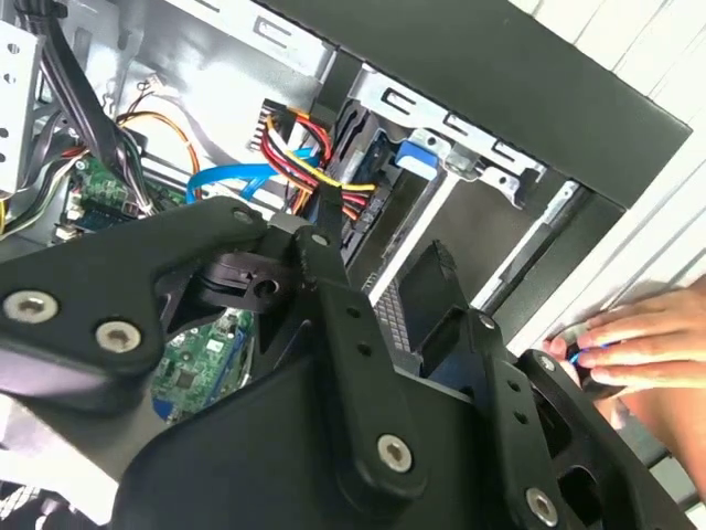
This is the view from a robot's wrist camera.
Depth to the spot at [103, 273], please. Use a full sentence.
The distance between the lens and the spot at [103, 273] is 7.1 cm.
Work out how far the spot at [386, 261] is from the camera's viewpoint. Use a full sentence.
Looking through the camera, the spot at [386, 261] is about 20.5 cm away.
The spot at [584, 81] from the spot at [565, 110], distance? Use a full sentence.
The straight-line distance between the spot at [584, 81] and the spot at [565, 110] is 1.1 cm.
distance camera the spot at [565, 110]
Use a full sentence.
As far as I can tell, the spot at [565, 110] is 15.3 cm from the camera.
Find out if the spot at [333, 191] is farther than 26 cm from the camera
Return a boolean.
false
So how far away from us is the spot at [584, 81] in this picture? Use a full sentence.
Measured from the camera, the spot at [584, 81] is 14.8 cm away.
